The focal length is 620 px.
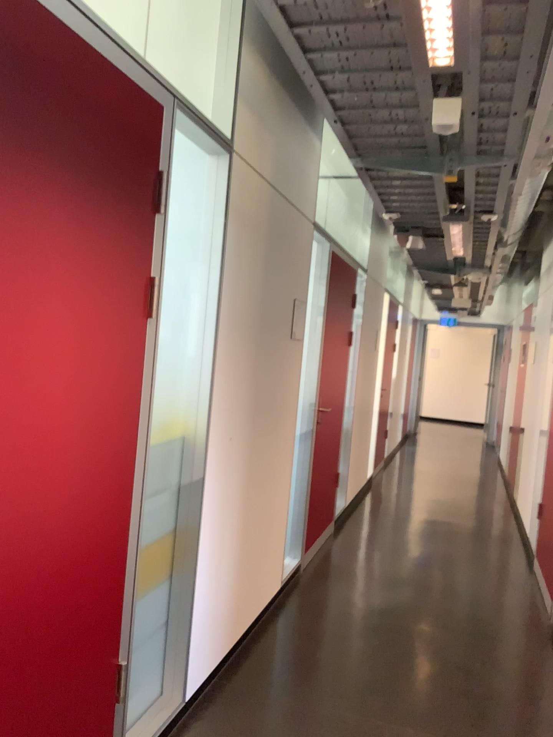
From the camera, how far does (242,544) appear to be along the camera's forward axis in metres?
2.84

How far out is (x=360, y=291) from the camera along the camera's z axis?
491 centimetres

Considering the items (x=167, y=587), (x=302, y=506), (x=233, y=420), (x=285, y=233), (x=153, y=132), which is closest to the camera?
(x=153, y=132)

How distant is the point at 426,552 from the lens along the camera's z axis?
453cm

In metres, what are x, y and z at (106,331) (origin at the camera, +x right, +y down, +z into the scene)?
(-0.44, -0.09, 1.60)

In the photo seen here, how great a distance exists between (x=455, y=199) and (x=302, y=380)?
1294 mm

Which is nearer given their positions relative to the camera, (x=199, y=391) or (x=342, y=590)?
(x=199, y=391)

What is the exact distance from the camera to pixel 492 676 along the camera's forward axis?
2.87 metres

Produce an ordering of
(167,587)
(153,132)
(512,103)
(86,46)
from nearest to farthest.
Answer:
(86,46)
(153,132)
(512,103)
(167,587)

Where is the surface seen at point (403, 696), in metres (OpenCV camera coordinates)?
(0.54, 1.41, 2.64)

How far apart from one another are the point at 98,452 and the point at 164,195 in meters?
0.75

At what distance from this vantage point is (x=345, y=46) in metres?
1.78

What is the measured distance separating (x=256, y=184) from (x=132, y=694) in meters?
1.97

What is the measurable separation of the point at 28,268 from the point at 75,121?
0.36 meters

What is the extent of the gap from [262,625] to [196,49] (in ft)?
8.84

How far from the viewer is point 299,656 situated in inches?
114

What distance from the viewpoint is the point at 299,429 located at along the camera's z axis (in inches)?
142

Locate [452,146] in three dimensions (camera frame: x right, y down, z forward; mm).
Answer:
(694, -873, 2453)

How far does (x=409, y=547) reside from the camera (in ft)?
15.2

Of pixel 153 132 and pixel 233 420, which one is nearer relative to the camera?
pixel 153 132

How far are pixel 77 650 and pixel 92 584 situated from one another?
17 cm

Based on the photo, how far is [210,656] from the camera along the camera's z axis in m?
2.58
